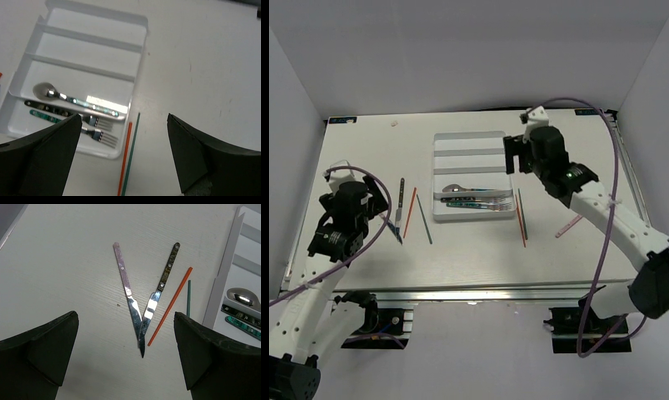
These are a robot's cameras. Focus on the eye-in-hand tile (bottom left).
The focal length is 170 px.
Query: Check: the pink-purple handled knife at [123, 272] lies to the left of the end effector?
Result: yes
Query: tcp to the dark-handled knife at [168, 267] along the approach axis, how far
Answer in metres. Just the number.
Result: 0.194
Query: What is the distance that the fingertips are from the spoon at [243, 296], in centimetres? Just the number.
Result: 32.9
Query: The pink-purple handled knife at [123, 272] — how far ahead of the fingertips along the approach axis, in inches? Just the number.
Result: 6.9
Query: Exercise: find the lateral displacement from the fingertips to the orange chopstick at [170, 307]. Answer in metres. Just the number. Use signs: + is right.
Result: 0.084
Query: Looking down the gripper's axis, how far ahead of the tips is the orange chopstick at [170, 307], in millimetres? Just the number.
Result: 125
